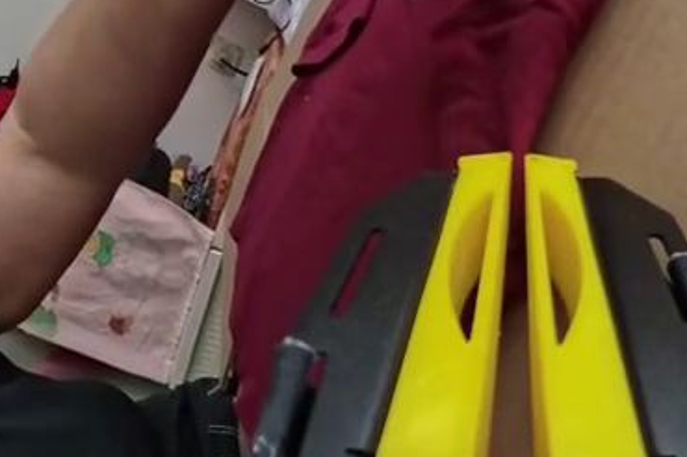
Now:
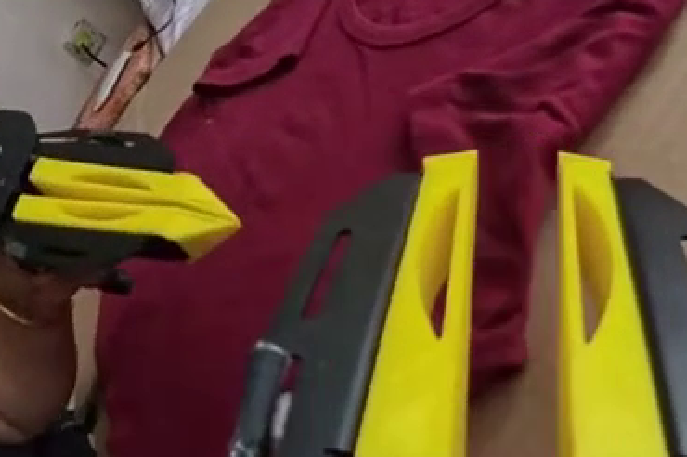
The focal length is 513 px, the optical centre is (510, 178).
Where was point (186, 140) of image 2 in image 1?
[290, 119]
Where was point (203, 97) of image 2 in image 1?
[302, 78]
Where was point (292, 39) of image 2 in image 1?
[360, 6]
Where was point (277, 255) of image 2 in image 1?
[349, 205]
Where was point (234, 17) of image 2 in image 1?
[324, 0]
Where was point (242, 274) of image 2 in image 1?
[325, 227]
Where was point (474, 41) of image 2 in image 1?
out of view
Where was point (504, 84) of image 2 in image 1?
out of view
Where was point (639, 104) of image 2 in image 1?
out of view
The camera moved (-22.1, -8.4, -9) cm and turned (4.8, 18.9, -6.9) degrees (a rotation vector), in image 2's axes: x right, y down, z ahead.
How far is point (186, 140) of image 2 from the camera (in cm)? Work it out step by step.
Same point in image 1: (290, 119)
Lens distortion: too large to triangulate
Estimated depth ≈ 154.7 cm
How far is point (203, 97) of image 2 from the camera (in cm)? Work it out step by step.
Same point in image 1: (302, 78)
Lens distortion: too large to triangulate
Estimated depth ≈ 162.5 cm
